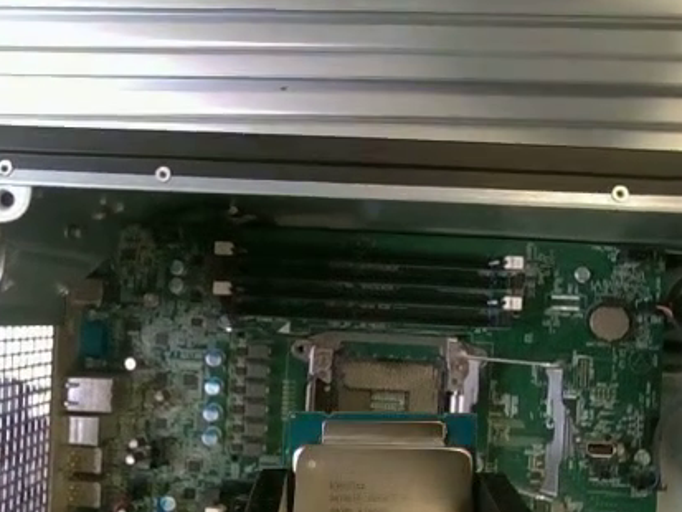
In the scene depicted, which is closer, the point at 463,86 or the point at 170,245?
the point at 170,245

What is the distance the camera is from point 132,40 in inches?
15.35

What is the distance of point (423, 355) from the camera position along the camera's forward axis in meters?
0.34

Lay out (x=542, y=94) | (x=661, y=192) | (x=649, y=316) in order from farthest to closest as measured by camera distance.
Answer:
(x=542, y=94)
(x=649, y=316)
(x=661, y=192)

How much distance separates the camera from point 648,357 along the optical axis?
343 millimetres

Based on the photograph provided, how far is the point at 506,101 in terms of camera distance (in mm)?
381

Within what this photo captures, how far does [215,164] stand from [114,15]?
24.0 centimetres

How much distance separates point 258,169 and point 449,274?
0.558 ft

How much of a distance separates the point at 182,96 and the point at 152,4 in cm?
5.9

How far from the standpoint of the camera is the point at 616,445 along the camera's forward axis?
329 millimetres

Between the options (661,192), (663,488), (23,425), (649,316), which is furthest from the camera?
(649,316)

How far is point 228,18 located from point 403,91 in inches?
4.38

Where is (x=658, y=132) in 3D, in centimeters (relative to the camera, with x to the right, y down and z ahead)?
(18.0, -6.9, 37.8)

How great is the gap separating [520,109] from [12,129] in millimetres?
275

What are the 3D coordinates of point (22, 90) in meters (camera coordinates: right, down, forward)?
(-0.188, -0.097, 0.384)

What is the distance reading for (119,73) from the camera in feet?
1.27

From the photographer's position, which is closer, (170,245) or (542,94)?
(170,245)

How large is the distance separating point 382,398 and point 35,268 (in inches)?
7.21

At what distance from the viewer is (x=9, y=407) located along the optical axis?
263 mm

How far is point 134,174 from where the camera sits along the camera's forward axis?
0.20 metres

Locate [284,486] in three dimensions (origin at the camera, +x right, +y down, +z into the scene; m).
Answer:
(-0.012, 0.047, 0.130)

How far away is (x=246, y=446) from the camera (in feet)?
1.10

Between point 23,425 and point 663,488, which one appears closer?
point 23,425
